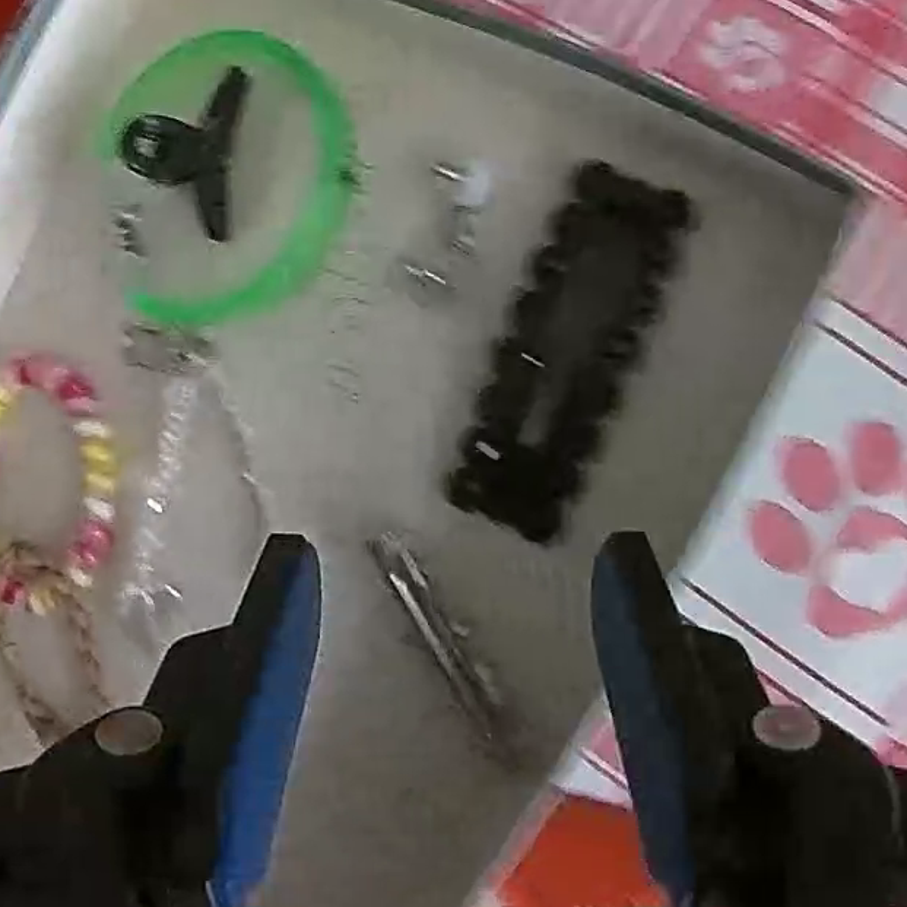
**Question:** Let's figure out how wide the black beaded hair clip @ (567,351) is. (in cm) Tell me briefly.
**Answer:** 2.7 centimeters wide.

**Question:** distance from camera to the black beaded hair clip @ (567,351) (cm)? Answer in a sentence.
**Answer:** I'd estimate 19.1 centimeters.

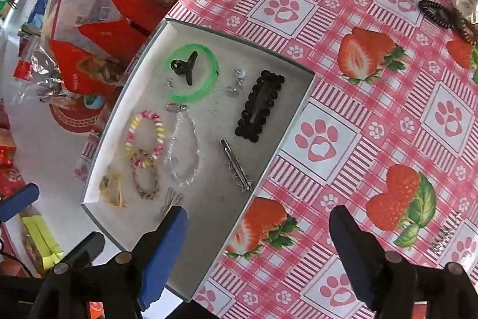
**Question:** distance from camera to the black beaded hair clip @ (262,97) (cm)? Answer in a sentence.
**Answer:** I'd estimate 26.0 centimeters.

